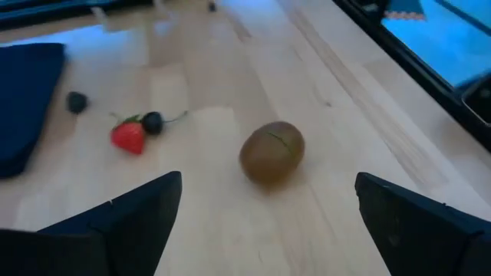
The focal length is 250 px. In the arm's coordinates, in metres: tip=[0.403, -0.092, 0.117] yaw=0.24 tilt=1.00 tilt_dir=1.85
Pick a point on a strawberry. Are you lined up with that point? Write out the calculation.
Strawberry: at (126, 133)
Going straight down, the gripper lands at: (269, 253)
Offset right in the picture ~ -0.143 m
Offset up in the picture ~ 0.112 m
Picture right, in the arm's axes = (cos(yaw), sin(yaw)) = (cos(0.24), sin(0.24)) = (0.971, 0.238)
Picture up, in the arm's axes = (-sin(yaw), cos(yaw)) = (-0.238, 0.971)
Move = offset right * picture right + offset up * picture up = -0.143 * (0.971, 0.238) + 0.112 * (-0.238, 0.971) = (-0.166, 0.075) m
New position = tip + move = (0.403, -0.092) + (-0.166, 0.075) = (0.237, -0.017) m
Distance to move = sqrt((-0.166)**2 + 0.075**2) = 0.182 m
Lined up (within 0.02 m)? 0.182 >= 0.02, so no
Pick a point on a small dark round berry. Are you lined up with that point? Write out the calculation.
Small dark round berry: at (77, 100)
Going straight down, the gripper lands at: (269, 253)
Offset right in the picture ~ -0.227 m
Offset up in the picture ~ 0.174 m
Picture right, in the arm's axes = (cos(yaw), sin(yaw)) = (cos(0.24), sin(0.24)) = (0.971, 0.238)
Picture up, in the arm's axes = (-sin(yaw), cos(yaw)) = (-0.238, 0.971)
Move = offset right * picture right + offset up * picture up = -0.227 * (0.971, 0.238) + 0.174 * (-0.238, 0.971) = (-0.262, 0.115) m
New position = tip + move = (0.403, -0.092) + (-0.262, 0.115) = (0.141, 0.023) m
Distance to move = sqrt((-0.262)**2 + 0.115**2) = 0.286 m
Lined up (within 0.02 m)? 0.286 >= 0.02, so no
